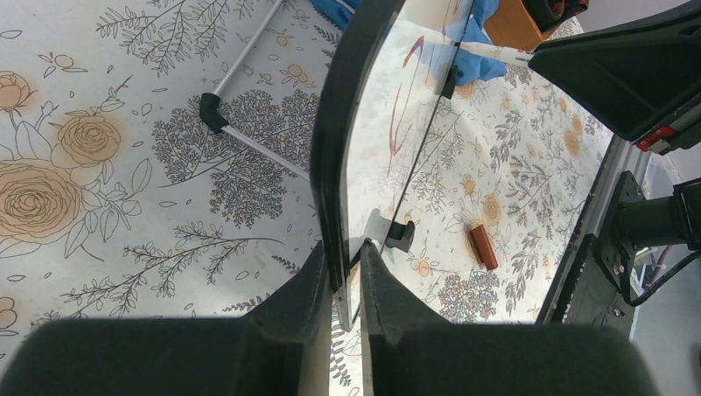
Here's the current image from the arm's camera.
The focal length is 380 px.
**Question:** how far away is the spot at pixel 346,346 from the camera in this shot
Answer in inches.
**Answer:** 9.9 inches

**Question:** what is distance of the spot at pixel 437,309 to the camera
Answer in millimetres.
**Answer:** 304 millimetres

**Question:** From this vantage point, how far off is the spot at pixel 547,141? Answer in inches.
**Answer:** 18.4 inches

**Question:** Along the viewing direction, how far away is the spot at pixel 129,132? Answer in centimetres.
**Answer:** 20.9 centimetres

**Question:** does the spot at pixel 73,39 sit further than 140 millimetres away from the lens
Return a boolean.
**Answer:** True

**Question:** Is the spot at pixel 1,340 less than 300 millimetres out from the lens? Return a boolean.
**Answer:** True

